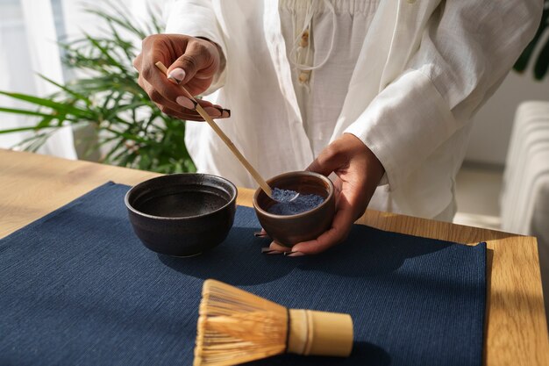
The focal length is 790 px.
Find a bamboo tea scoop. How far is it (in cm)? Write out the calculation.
Location: (228, 140)
Edge pixels: (158, 61), (284, 200)
Size in pixels = √((284 - 158)² + (200 - 61)²) = 188 px
True size ≈ 18.4 cm
Depth = focal length × true size / size in pixels = 790 × 18.4 / 188 = 77.3 cm
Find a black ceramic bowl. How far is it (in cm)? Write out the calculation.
Location: (181, 212)
Edge pixels: (129, 216), (235, 208)
Size in pixels = √((235 - 129)² + (216 - 208)²) = 106 px
True size ≈ 10.5 cm
Depth = focal length × true size / size in pixels = 790 × 10.5 / 106 = 78.3 cm
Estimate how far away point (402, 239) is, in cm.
79.0
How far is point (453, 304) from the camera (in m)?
0.688
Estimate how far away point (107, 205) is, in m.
0.866
